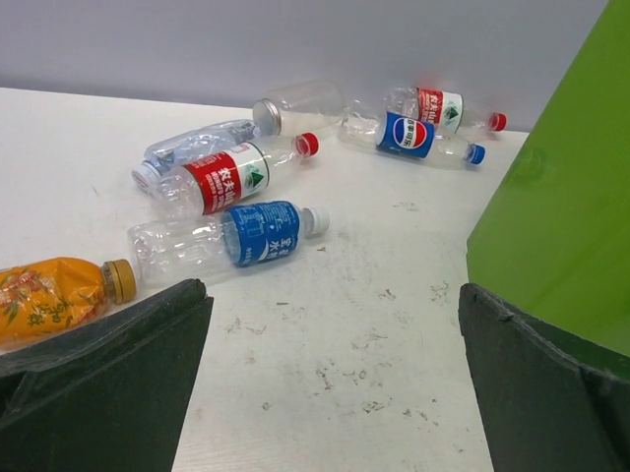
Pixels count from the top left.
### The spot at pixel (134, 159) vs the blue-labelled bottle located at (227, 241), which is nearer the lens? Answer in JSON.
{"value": "blue-labelled bottle located at (227, 241)"}

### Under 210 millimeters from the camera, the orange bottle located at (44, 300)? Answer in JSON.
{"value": false}

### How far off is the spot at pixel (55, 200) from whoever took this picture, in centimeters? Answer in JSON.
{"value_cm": 49.5}

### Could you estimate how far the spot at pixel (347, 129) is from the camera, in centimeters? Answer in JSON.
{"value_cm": 66.2}

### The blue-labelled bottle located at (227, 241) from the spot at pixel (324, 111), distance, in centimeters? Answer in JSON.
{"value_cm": 27.6}

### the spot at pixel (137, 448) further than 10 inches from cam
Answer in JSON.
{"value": false}

